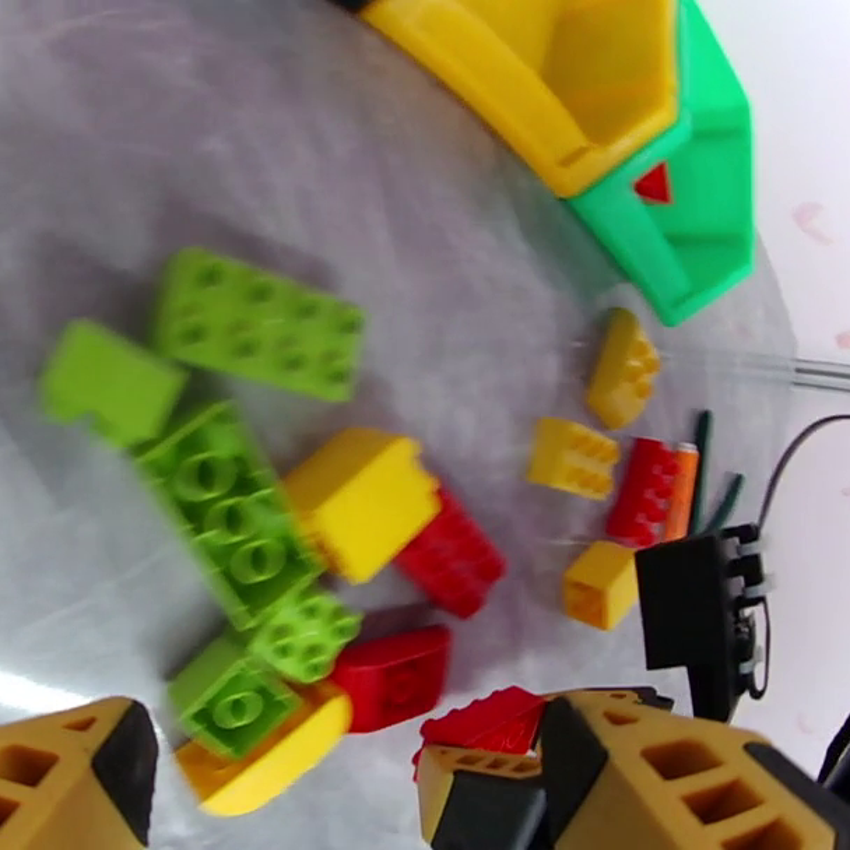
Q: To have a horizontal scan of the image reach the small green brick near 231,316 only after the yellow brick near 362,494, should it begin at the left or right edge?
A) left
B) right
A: B
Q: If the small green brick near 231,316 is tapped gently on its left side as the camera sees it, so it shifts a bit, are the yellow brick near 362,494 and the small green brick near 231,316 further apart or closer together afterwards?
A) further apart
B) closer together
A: B
